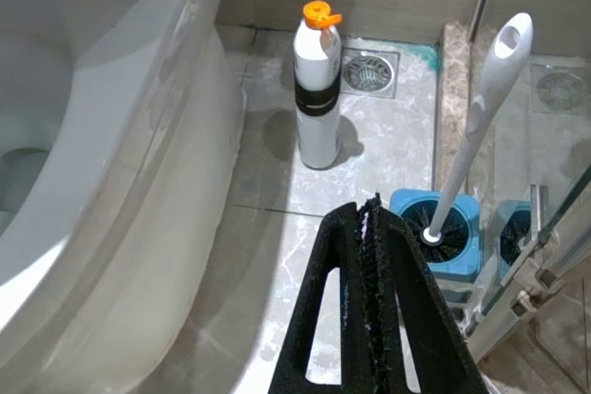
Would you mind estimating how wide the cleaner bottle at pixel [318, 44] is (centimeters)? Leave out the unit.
5.7
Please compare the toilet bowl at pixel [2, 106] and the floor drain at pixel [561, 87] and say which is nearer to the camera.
floor drain
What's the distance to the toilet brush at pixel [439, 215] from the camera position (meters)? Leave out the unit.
0.548
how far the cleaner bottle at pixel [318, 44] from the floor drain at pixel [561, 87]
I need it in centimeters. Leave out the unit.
31.2
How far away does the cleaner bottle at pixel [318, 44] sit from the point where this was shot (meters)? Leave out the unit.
0.621
